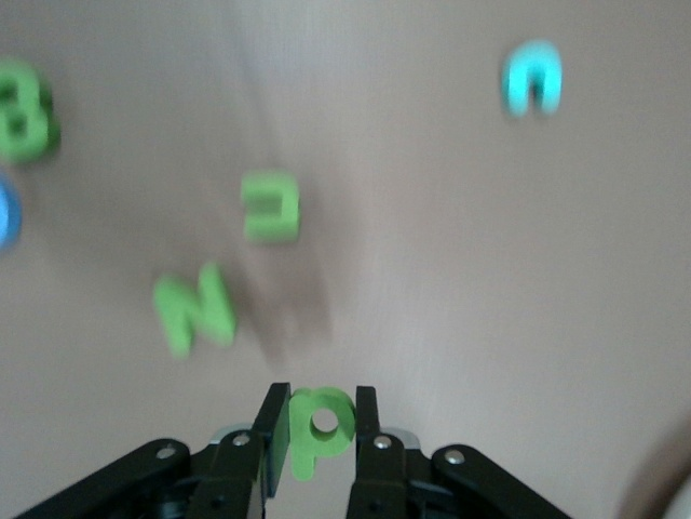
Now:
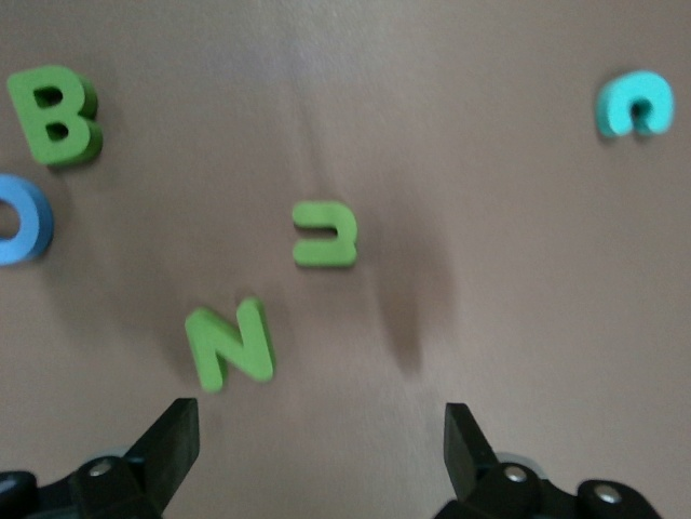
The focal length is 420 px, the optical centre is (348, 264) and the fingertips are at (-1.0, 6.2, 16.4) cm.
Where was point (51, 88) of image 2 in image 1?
[8, 89]
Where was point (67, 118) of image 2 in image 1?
[25, 115]
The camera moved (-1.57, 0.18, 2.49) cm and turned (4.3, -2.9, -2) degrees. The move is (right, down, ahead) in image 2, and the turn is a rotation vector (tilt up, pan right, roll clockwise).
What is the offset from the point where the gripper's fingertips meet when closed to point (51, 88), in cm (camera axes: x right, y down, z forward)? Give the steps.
Same point in image 1: (8, 89)
Lens distortion: small, but there's too little parallax to triangulate reliably
Estimated depth ≈ 14.7 cm
Right of the camera = (x - centre x) · depth / focal length = (51 - 348) · 14.7 / 420 = -10.4 cm
Down from the camera = (y - centre y) · depth / focal length = (88 - 264) · 14.7 / 420 = -6.2 cm
From the fingertips = (right, down, depth) - fingertips = (-10.4, -6.2, 14.7) - (-1.0, 6.2, 16.4) = (-9.4, -12.4, -1.7) cm
Between the fingers? no
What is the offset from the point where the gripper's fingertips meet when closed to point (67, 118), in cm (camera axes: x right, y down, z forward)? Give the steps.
Same point in image 1: (25, 115)
Lens distortion: small
Corrected for the turn = (25, 115) rotated by (-4.3, 2.9, 2) degrees = (69, 144)
Disparity in y = 144 - 118 = 26 px
Pixels from centre = 144 - 264 = -120 px
Depth = (focal length · move down - pixels from centre · move ahead) / disparity = (420 · 0.18 - (-120) · 2.49) / 26 = (75.6 - (-298.8)) / 26 = 374.4 / 26 = 14.4 cm
Right of the camera ≈ -9.8 cm
Down from the camera ≈ -5.1 cm
From the fingertips = (right, down, depth) - fingertips = (-9.8, -5.1, 14.4) - (-1.0, 6.2, 16.4) = (-8.8, -11.3, -2.0) cm
Between the fingers? no
